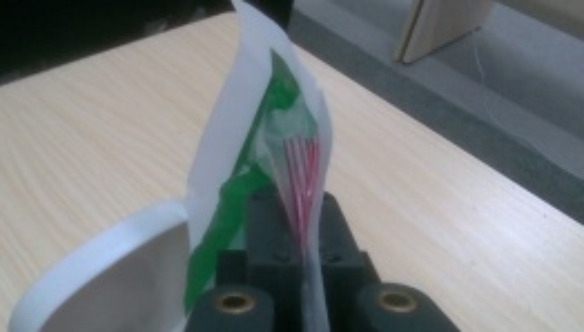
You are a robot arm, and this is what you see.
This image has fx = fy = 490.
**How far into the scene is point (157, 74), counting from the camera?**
Looks like 490mm.

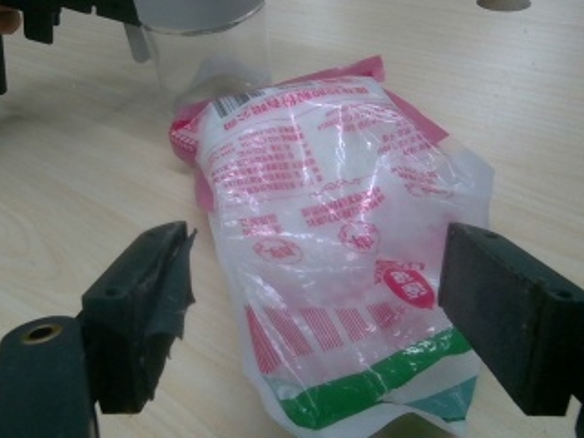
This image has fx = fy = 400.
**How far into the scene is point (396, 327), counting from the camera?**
Looks like 140mm.

